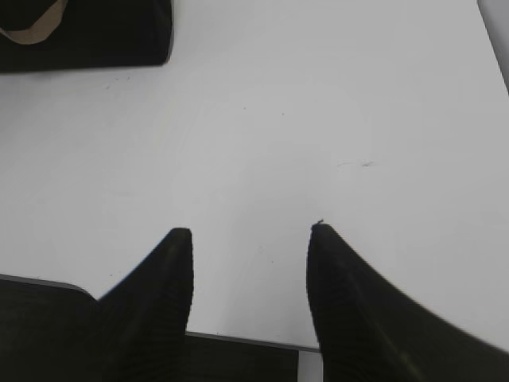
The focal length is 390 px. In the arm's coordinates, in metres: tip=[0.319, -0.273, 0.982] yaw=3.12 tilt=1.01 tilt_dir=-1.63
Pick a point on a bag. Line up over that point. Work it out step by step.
Bag: at (87, 36)
Spot straight below the gripper: (235, 359)
Gap right in the image ≈ -0.164 m
Gap up in the image ≈ 0.320 m
Image right, in the arm's axes = (cos(yaw), sin(yaw)) = (cos(3.12), sin(3.12)) = (-1.000, 0.022)
Image up, in the arm's axes = (-sin(yaw), cos(yaw)) = (-0.022, -1.000)
Move = gap right × image right + gap up × image up = -0.164 × (-1.000, 0.022) + 0.320 × (-0.022, -1.000) = (0.157, -0.324) m
Target = tip + move = (0.319, -0.273) + (0.157, -0.324) = (0.476, -0.597) m
Length of the move = √(0.157² + (-0.324)²) = 0.360 m
Lined up already (within 0.02 m)? 0.360 ≥ 0.02, so no
